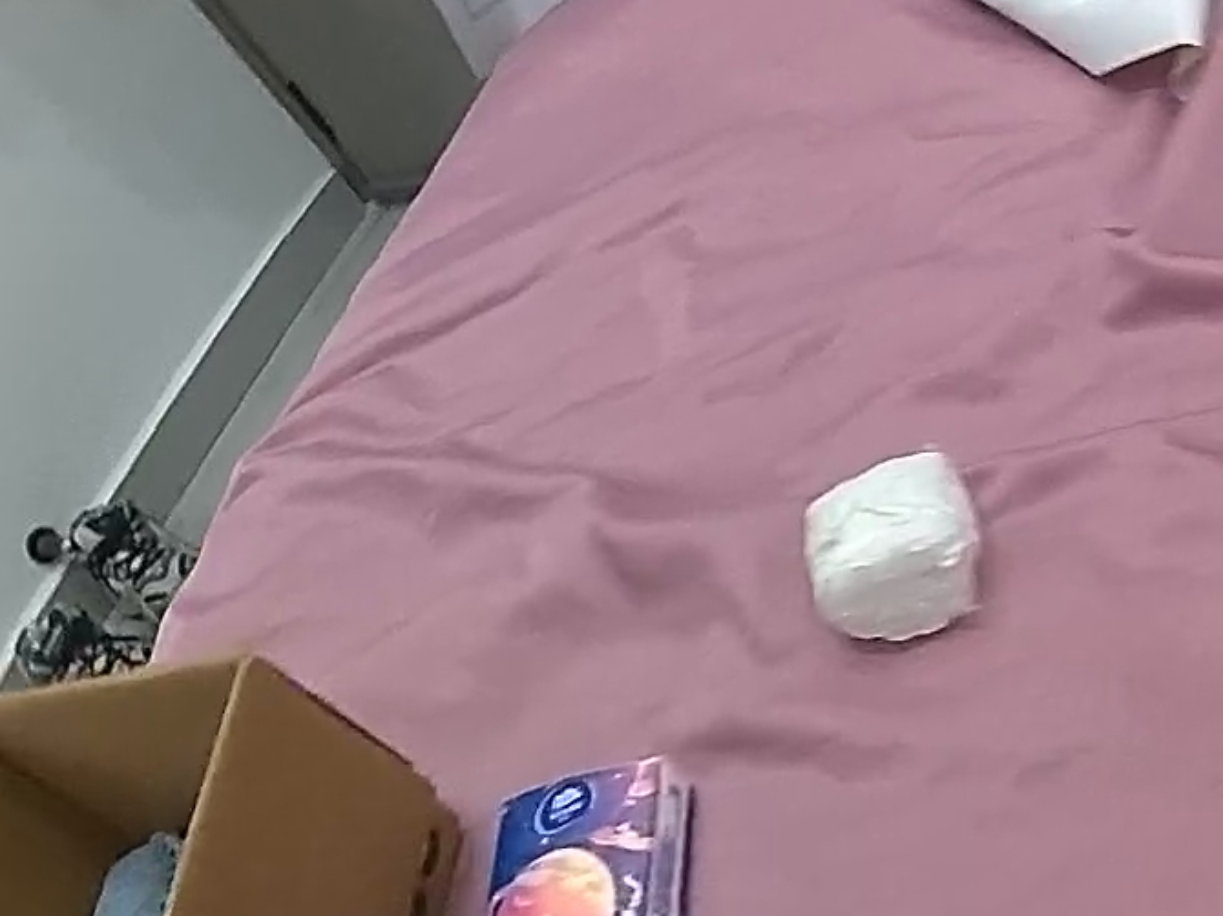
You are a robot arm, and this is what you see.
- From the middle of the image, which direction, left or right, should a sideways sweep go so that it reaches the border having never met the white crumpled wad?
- left
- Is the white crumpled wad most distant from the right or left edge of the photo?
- left
